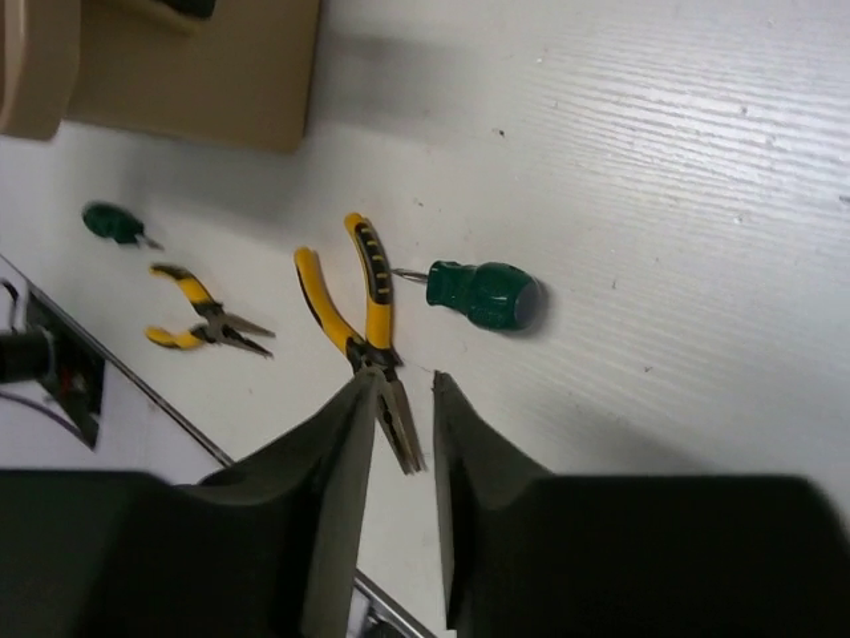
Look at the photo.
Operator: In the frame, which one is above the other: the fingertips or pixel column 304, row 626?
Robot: the fingertips
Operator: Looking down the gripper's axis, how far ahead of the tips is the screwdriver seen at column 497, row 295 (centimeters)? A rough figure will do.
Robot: 9 centimeters
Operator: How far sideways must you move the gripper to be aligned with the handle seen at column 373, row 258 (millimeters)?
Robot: left: 25 millimeters
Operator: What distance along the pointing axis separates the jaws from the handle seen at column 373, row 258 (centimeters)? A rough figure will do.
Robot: 15 centimeters
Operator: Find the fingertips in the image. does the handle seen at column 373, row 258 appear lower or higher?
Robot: higher
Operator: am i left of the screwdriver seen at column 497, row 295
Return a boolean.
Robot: true
